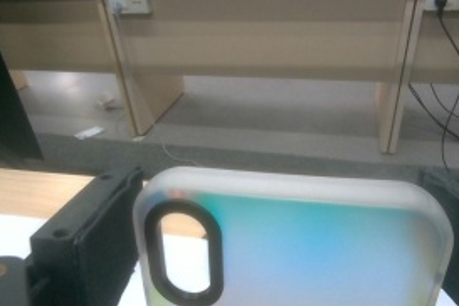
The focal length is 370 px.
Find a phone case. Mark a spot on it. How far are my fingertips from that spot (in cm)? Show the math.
Where the fingertips would meet: at (273, 183), depth ≈ 11.2 cm
Phone case: at (328, 249), depth ≈ 8.0 cm
Ahead = object depth - fingertip depth = 8.0 - 11.2 = -3.2 cm
Right of the fingertips ≈ 1.0 cm
Down from the fingertips ≈ 1.3 cm
Distance = √(ahead² + right² + down²) = √((-3.2)² + 1.0² + 1.3²) = 3.6 cm
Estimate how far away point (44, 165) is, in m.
1.662
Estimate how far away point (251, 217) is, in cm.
7.9
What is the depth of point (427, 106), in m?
1.913
